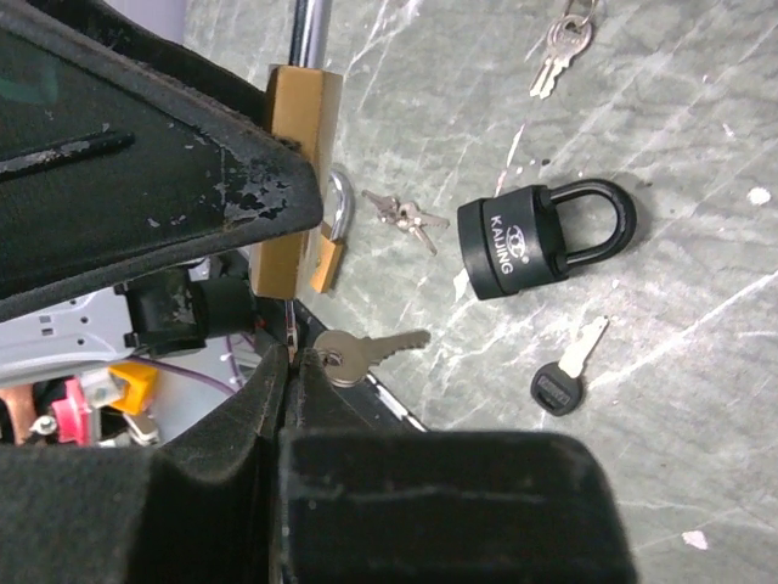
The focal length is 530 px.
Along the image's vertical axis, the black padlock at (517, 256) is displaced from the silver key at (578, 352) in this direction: up.
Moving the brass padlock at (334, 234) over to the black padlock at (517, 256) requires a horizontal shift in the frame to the right.
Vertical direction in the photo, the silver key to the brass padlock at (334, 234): up.
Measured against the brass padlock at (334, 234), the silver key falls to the right in the image.
